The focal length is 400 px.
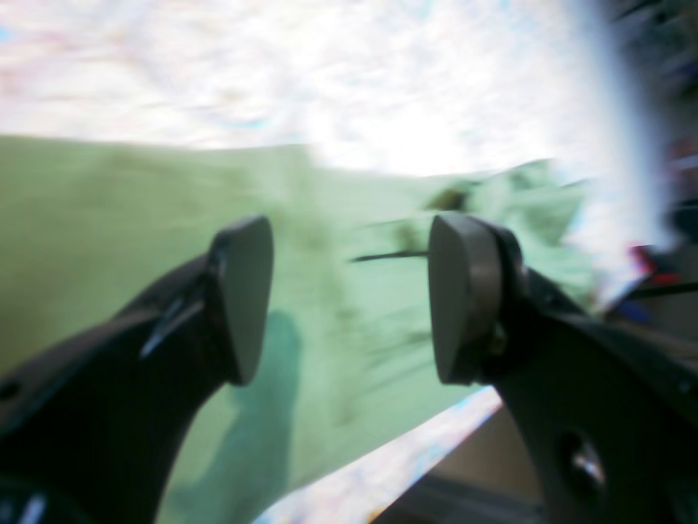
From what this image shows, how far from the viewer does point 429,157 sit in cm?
34.7

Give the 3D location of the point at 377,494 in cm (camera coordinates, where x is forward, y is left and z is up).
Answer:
(23.2, -1.7, -13.8)

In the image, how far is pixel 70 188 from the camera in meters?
0.17

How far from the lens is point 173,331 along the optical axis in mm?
75

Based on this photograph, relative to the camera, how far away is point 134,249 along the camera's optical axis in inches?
6.84

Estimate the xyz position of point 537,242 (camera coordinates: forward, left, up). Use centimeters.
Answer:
(36.8, -17.9, 1.8)

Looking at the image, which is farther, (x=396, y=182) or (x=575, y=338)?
(x=396, y=182)

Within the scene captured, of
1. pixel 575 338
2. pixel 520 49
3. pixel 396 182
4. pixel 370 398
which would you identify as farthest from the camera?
pixel 520 49

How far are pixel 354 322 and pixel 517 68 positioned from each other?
18.25 inches

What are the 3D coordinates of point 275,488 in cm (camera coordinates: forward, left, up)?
(18.9, 3.5, -10.9)

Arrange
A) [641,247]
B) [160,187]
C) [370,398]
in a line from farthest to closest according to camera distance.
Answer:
1. [641,247]
2. [370,398]
3. [160,187]

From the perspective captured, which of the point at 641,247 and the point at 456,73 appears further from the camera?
the point at 641,247

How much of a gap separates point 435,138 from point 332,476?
0.935 ft

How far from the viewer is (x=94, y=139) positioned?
18.5 cm

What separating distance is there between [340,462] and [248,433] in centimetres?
6.2

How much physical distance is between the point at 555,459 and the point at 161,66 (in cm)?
24.3

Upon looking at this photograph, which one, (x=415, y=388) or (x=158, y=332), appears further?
(x=415, y=388)

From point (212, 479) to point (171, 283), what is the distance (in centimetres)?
12.6

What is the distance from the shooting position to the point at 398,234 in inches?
10.90

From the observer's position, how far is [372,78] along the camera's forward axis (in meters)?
0.32

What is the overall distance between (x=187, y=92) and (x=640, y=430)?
240 mm

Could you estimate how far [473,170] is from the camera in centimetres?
39.0

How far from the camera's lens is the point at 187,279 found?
0.08m
